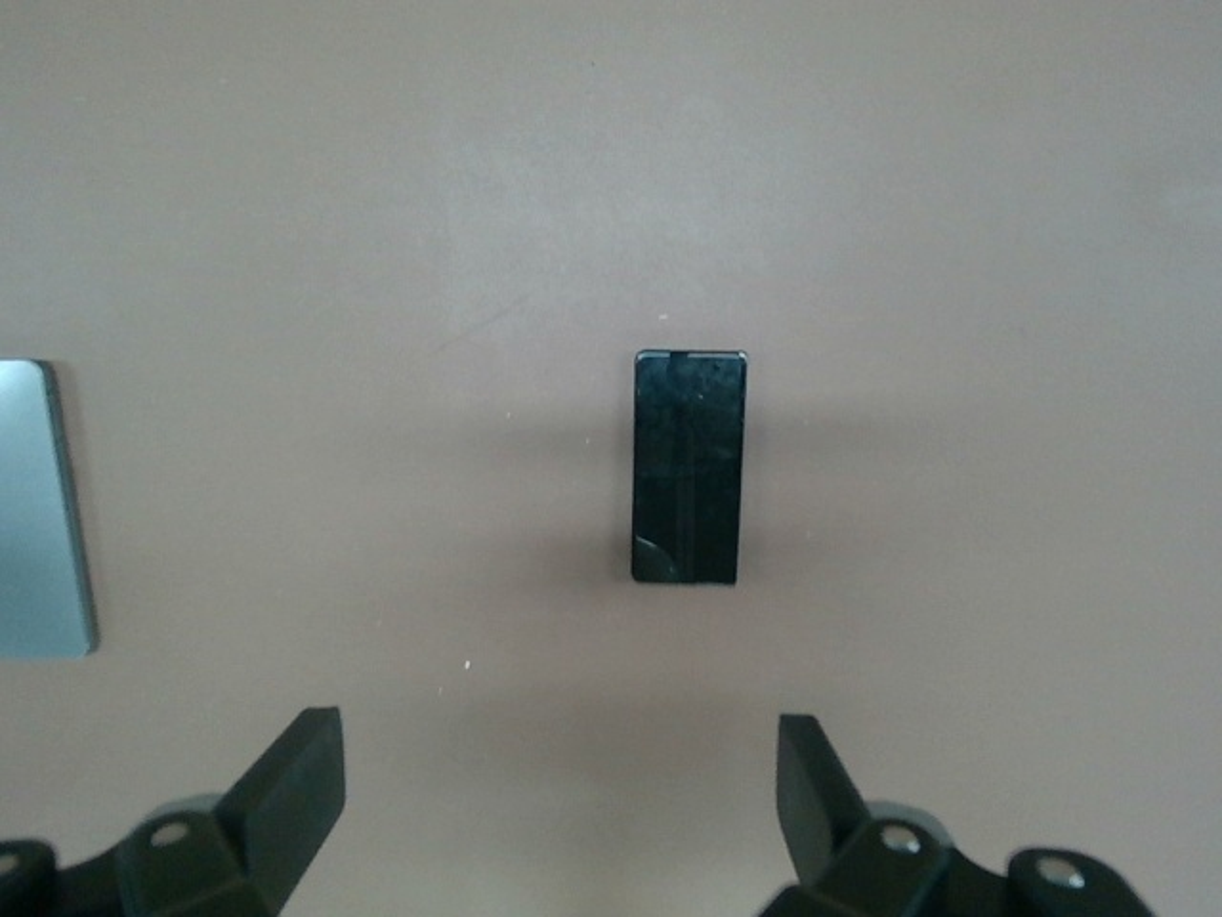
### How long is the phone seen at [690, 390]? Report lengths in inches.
6.0 inches

